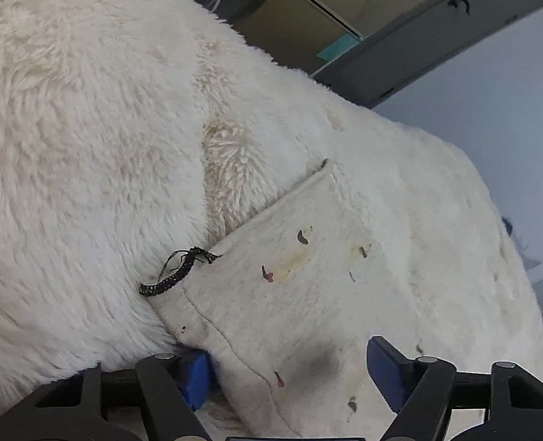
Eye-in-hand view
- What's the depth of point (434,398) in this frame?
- 0.070 m.
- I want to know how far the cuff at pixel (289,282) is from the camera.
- 0.161 m.
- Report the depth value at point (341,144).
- 0.290 m.
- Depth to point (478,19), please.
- 1.623 m.
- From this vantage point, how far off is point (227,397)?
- 0.114 m.
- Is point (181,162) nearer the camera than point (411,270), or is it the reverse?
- Point (181,162).
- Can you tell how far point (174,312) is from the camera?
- 0.114 m.
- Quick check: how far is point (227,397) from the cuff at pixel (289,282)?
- 0.063 m.
